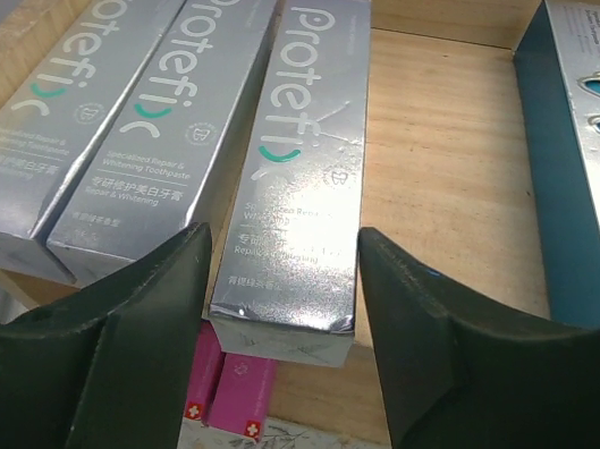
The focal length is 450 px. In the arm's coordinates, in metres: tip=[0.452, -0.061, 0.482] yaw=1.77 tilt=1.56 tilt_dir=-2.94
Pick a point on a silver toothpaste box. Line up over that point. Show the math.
Silver toothpaste box: pixel (161, 176)
Going straight down, the gripper lands at: (283, 234)
Error right in the picture ≈ -0.042 m
Error up in the picture ≈ 0.019 m
Picture right, in the arm's axes = (cos(yaw), sin(yaw)) = (cos(1.77), sin(1.77)) = (-0.198, 0.980)
Picture up, in the arm's axes = (-sin(yaw), cos(yaw)) = (-0.980, -0.198)
Move = error right · picture right + error up · picture up = -0.042 · (-0.198, 0.980) + 0.019 · (-0.980, -0.198) = (-0.010, -0.045) m
New position = tip + move = (0.452, -0.061) + (-0.010, -0.045) = (0.442, -0.106) m
Distance to move = √((-0.010)² + (-0.045)²) = 0.046 m
Lined up to begin with (within 0.02 m)? 0.046 ≥ 0.02, so no
